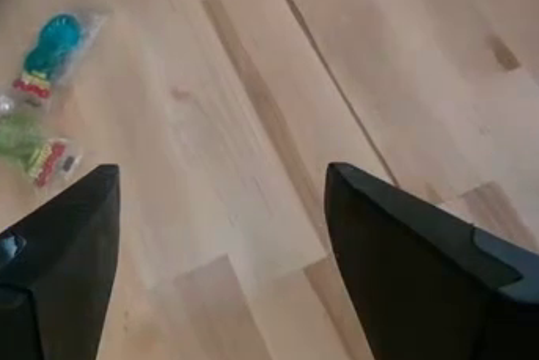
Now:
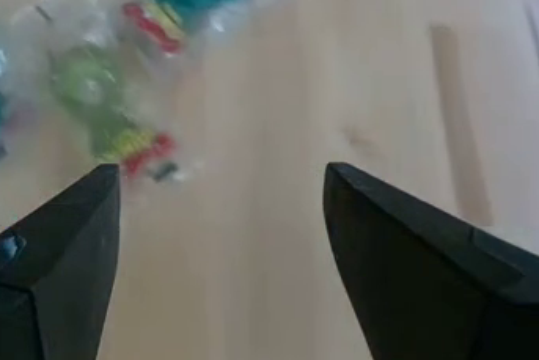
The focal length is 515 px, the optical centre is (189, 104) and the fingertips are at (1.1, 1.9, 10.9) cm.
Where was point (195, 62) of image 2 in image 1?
[65, 95]
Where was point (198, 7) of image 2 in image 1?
[54, 63]
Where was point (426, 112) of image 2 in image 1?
[216, 56]
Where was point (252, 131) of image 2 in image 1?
[111, 117]
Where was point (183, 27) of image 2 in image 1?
[48, 79]
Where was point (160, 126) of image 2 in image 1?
[53, 139]
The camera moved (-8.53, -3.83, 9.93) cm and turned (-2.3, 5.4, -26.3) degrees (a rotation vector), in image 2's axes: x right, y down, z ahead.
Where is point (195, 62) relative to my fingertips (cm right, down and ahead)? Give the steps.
Same point in image 1: (65, 95)
Lens distortion: small
Without the rotation = (65, 95) rotated by (2.3, -5.4, 26.3) degrees = (36, 8)
Disparity in x = 36 - 195 = -159 px
Pixels from centre = 36 - 189 = -153 px
Depth = (focal length · move right - pixels from centre · move ahead) / disparity = (515 · (-8.53) - (-153) · 9.93) / (-159) = (-4392.95 - (-1519.29)) / (-159) = -2873.66 / (-159) = 18.1 cm
Right of the camera = (x - centre x) · depth / focal length = (195 - 189) · 18.1 / 515 = 0.2 cm
Down from the camera = (y - centre y) · depth / focal length = (62 - 104) · 18.1 / 515 = -1.5 cm
From the fingertips = (right, down, depth) - fingertips = (0.2, -1.5, 18.1) - (1.1, 1.9, 10.9) = (-0.9, -3.4, 7.2) cm
Would closing now pinch that exact spot? no
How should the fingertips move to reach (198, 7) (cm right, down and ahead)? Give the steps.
Same point in image 1: (54, 63)
Lens distortion: small
Without the rotation = (54, 63) rotated by (2.3, -5.4, 26.3) degrees = (40, -27)
Disparity in x = 40 - 198 = -158 px
Pixels from centre = 40 - 189 = -149 px
Depth = (focal length · move right - pixels from centre · move ahead) / disparity = (515 · (-8.53) - (-149) · 9.93) / (-158) = (-4392.95 - (-1479.57)) / (-158) = -2913.38 / (-158) = 18.4 cm
Right of the camera = (x - centre x) · depth / focal length = (198 - 189) · 18.4 / 515 = 0.3 cm
Down from the camera = (y - centre y) · depth / focal length = (7 - 104) · 18.4 / 515 = -3.5 cm
From the fingertips = (right, down, depth) - fingertips = (0.3, -3.5, 18.4) - (1.1, 1.9, 10.9) = (-0.8, -5.4, 7.5) cm
Would closing now pinch that exact spot? no
